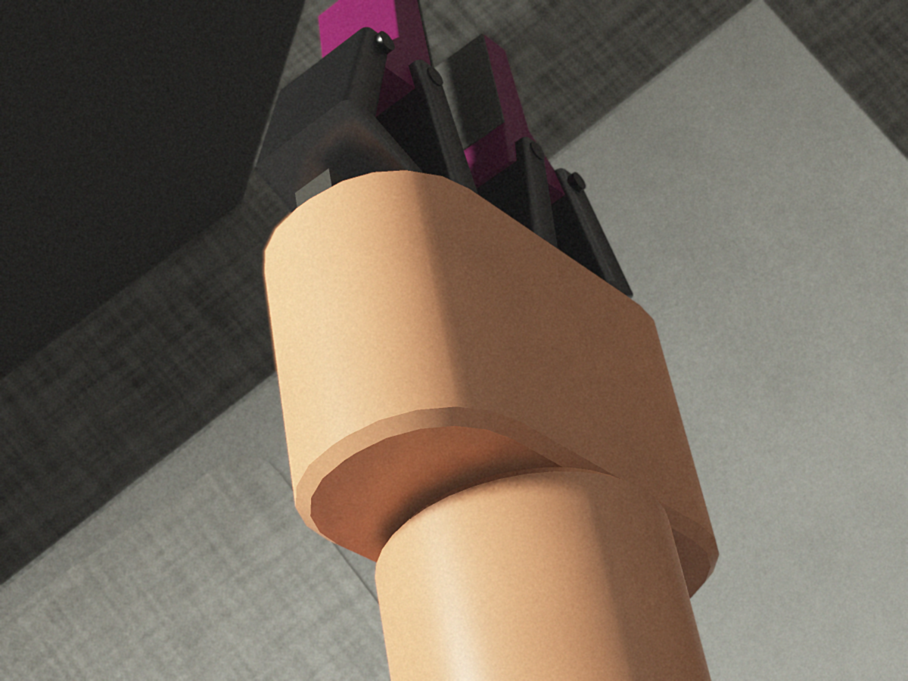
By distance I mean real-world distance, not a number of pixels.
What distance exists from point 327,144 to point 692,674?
0.401ft

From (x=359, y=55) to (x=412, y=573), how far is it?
0.106 meters

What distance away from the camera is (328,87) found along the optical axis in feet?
1.256

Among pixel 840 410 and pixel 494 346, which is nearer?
pixel 494 346

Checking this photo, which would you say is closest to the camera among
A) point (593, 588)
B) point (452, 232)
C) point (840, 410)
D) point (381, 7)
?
point (593, 588)

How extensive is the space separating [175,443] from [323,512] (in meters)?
1.145

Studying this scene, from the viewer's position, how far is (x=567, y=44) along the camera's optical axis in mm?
1651

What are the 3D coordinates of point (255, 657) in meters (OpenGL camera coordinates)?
(-0.072, -0.115, -0.716)

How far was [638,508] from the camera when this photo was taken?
344 millimetres

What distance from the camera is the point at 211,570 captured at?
0.722m

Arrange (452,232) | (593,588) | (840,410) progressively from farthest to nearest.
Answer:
1. (840,410)
2. (452,232)
3. (593,588)

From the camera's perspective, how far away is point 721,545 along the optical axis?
77.0cm

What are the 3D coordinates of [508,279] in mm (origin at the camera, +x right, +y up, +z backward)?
(10, 11, -361)

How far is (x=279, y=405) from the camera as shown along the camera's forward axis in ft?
2.457

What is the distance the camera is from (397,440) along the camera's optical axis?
33.0 centimetres

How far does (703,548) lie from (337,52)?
0.121 m

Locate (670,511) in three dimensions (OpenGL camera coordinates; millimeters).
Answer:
(40, -32, -366)

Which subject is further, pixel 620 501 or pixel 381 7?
pixel 381 7

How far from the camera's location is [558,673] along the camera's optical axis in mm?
316

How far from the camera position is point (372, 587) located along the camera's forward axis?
2.412ft

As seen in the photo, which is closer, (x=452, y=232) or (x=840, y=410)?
(x=452, y=232)

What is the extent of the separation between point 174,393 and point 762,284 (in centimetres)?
75.7

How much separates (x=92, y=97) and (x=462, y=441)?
802 millimetres
